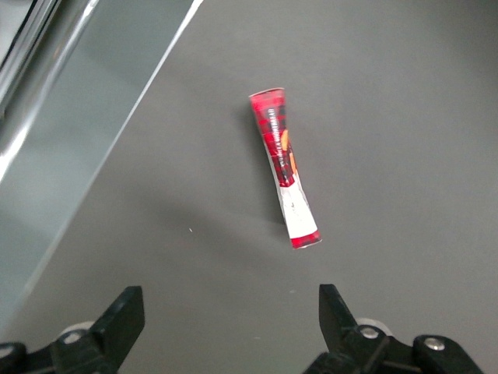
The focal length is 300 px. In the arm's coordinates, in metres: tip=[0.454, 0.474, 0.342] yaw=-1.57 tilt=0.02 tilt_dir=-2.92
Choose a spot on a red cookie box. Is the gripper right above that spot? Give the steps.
Red cookie box: pixel (285, 167)
Going straight down, the gripper lands at: (241, 185)
Offset right in the picture ≈ 0.057 m
Offset up in the picture ≈ 0.041 m
Picture right, in the arm's axes = (cos(yaw), sin(yaw)) = (cos(-1.57), sin(-1.57)) = (0.001, -1.000)
Picture up, in the arm's axes = (-sin(yaw), cos(yaw)) = (1.000, 0.001)
Move = offset right * picture right + offset up * picture up = 0.057 * (0.001, -1.000) + 0.041 * (1.000, 0.001) = (0.041, -0.057) m
Target = tip + move = (0.454, 0.474) + (0.041, -0.057) = (0.495, 0.417) m
Distance to move = sqrt(0.041^2 + (-0.057)^2) = 0.070 m
Lined up (within 0.02 m)? 0.070 >= 0.02, so no
